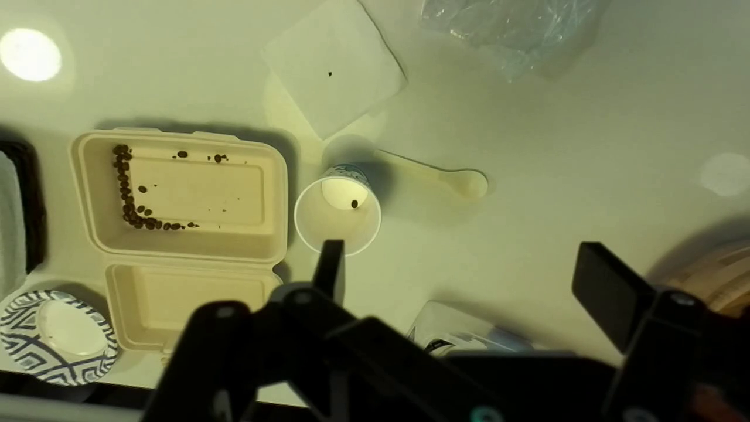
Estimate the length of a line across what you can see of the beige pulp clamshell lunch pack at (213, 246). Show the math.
Physical span ~ 23.0 cm
Endpoints: (96, 246), (286, 246)
Span in the image = 286 - 96 = 190 px
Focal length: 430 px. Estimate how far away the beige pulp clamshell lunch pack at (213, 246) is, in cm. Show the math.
Distance from the camera = focal length * physical span / span in the image = 430 * 23.0 / 190 = 52.1 cm
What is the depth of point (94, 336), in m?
0.61
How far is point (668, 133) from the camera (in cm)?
51.5
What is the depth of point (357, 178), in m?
0.46
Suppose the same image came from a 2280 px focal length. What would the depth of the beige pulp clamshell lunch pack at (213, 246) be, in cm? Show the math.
Distance from the camera = focal length * physical span / span in the image = 2280 * 23.0 / 190 = 276.0 cm
